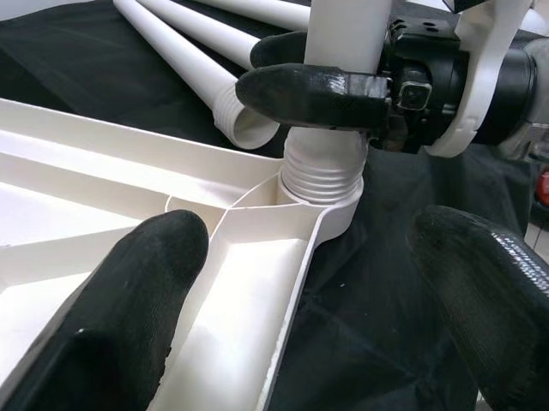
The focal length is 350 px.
### Point (92, 134) nearer to the lens than point (328, 69)?
A: No
B: Yes
A: No

### Point (274, 220) nearer to the lens than point (483, 385)?
A: No
B: Yes
A: No

### Point (485, 167) nearer to the lens than point (371, 376)?
A: Yes
B: No
B: No

### is the camera less than 0.3 m away from point (332, 116)
A: No
B: Yes
B: Yes

